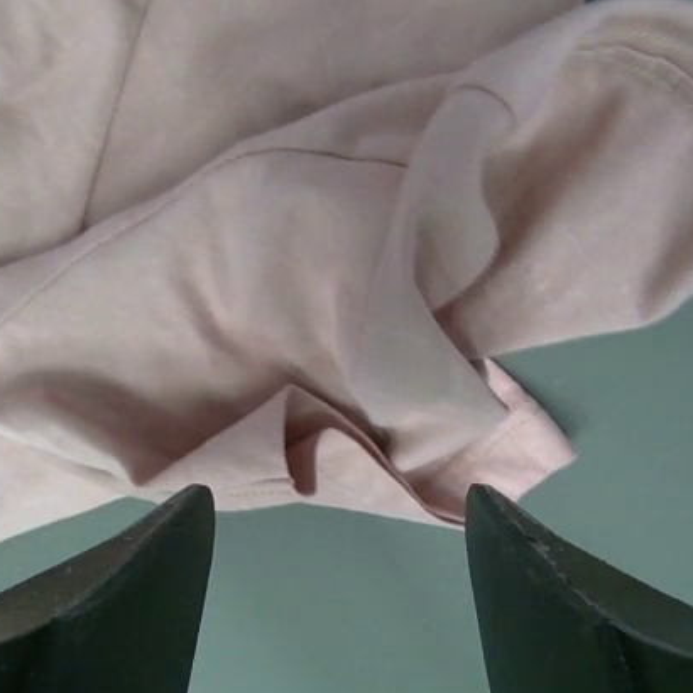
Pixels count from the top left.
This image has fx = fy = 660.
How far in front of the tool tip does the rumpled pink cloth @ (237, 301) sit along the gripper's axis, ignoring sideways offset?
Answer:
0.063 metres
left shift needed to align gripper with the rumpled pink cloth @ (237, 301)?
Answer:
Yes
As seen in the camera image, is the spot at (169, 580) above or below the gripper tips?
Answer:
Below
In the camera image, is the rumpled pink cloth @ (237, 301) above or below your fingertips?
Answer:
Above
